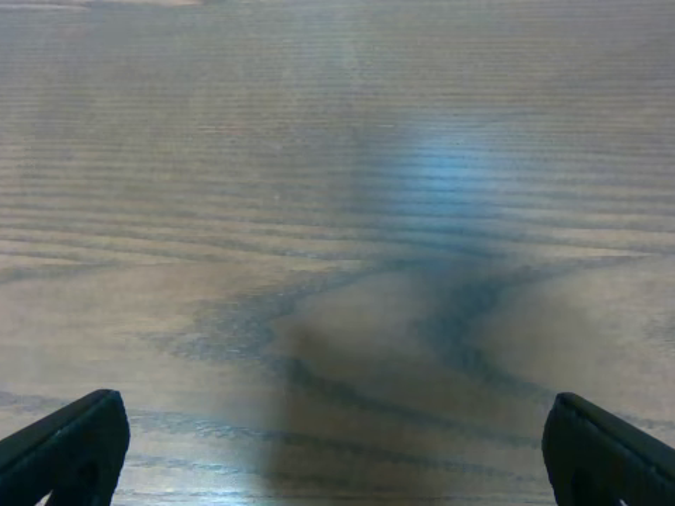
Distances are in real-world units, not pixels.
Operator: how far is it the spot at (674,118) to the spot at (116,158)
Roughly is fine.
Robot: The spot at (674,118) and the spot at (116,158) are 12 in apart.
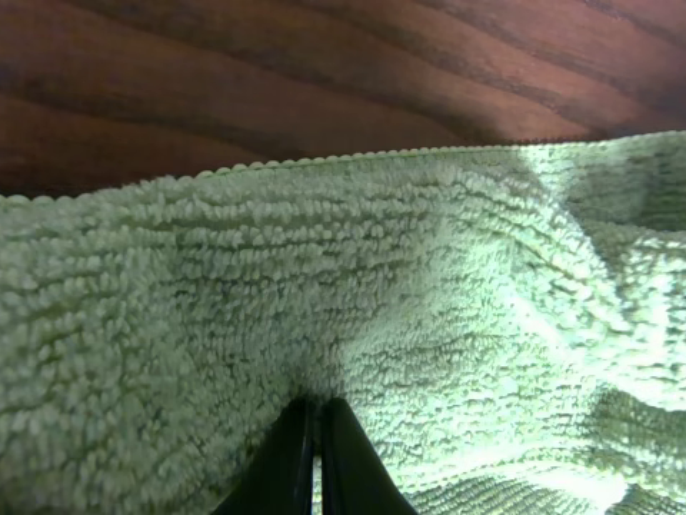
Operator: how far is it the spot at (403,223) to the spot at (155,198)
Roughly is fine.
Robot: The spot at (403,223) and the spot at (155,198) are 2 in apart.
